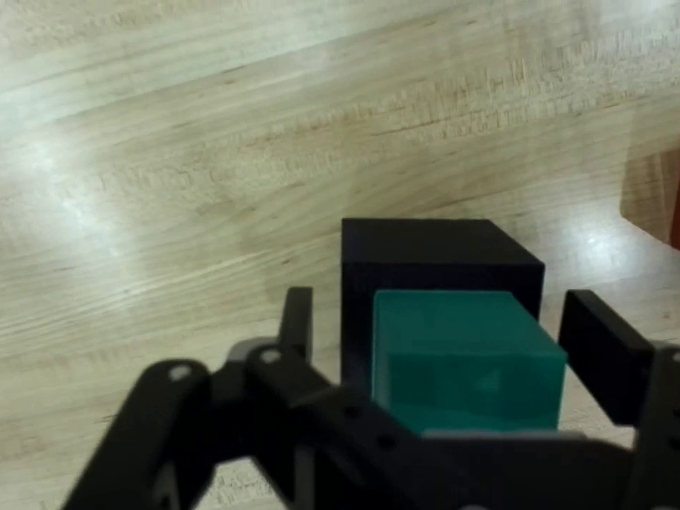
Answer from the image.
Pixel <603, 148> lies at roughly 0.224 m from the camera.
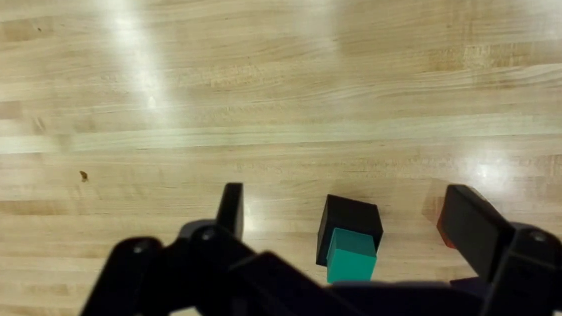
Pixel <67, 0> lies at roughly 0.468 m from the camera.
